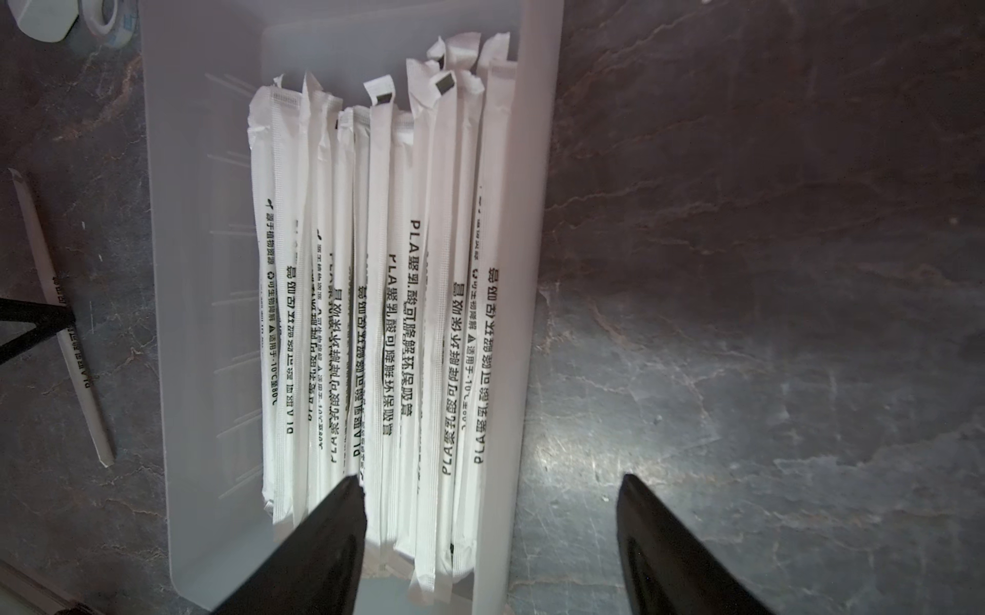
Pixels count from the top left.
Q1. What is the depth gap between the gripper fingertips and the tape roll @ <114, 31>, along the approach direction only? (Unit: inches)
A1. About 8.6in along the axis.

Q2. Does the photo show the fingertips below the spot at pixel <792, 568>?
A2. No.

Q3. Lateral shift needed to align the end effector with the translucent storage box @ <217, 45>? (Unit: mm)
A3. Approximately 140mm to the left.

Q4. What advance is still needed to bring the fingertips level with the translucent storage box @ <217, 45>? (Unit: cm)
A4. 14.9cm ahead.

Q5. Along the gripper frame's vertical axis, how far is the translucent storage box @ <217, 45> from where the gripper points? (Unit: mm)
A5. It's 119mm up.

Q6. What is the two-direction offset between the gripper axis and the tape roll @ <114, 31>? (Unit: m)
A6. It's 0.253m to the left and 0.137m up.

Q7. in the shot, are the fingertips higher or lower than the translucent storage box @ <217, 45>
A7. In the shot, the fingertips appear lower than the translucent storage box @ <217, 45>.

